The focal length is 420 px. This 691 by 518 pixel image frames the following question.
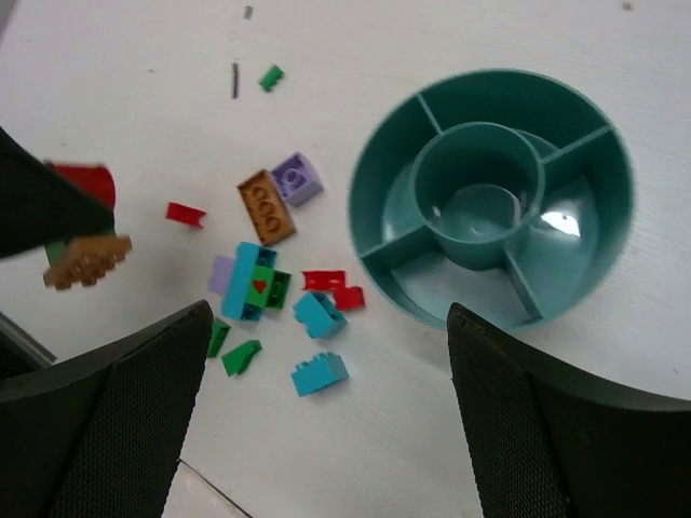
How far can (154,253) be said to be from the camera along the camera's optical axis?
42.2 centimetres

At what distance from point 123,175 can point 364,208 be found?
0.314m

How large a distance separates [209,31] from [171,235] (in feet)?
0.718

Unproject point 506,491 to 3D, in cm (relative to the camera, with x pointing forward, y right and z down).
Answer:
(9.4, 3.6, 5.1)

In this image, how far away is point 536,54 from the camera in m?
0.323

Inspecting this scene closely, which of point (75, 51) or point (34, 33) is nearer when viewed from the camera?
point (75, 51)

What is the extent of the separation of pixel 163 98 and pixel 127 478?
44.5 centimetres

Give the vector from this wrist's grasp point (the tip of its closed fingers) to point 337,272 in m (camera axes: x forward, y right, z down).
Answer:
(0.195, -0.001, -0.011)

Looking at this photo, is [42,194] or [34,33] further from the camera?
[34,33]

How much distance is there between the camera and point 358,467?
32.4cm

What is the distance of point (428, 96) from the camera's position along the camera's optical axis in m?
0.253

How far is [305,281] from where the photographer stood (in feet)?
1.138

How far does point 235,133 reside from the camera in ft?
1.342

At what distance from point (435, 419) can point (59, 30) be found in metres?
0.629

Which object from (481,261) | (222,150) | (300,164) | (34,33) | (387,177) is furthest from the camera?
(34,33)

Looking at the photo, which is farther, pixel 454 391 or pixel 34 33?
pixel 34 33

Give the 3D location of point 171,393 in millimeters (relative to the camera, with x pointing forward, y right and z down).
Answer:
(116, -48, 35)

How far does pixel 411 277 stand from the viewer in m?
0.303

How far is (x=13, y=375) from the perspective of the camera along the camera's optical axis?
452 millimetres

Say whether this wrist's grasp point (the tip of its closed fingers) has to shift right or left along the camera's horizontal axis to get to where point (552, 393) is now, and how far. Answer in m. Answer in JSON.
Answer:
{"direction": "right", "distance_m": 0.043}

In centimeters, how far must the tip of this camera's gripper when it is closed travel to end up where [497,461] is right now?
7.2

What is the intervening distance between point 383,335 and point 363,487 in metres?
0.116

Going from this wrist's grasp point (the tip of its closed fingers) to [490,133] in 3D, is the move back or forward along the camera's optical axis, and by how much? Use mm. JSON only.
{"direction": "forward", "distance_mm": 63}

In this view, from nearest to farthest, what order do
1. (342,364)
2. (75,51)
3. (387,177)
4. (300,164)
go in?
(387,177) < (342,364) < (300,164) < (75,51)

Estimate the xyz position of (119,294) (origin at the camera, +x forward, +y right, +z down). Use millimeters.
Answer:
(430, -232, 29)

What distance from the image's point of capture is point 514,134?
203mm

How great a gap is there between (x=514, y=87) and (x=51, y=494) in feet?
0.875
